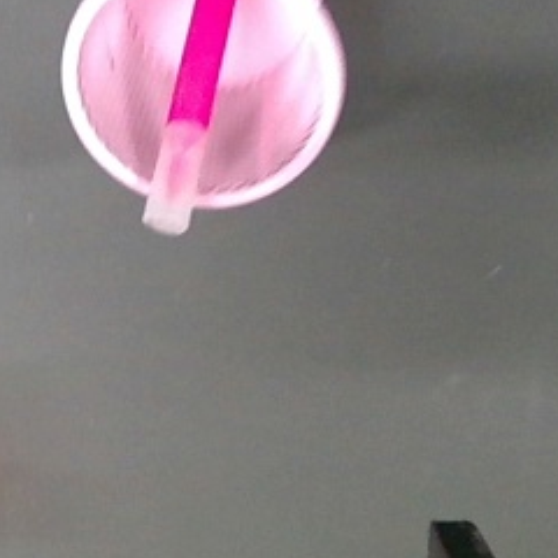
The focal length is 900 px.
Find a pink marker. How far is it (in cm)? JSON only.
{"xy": [196, 91], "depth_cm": 30.5}
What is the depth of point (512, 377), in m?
0.467
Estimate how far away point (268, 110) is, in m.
0.353
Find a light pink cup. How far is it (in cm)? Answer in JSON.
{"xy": [277, 103], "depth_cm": 35.1}
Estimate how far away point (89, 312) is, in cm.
46.2
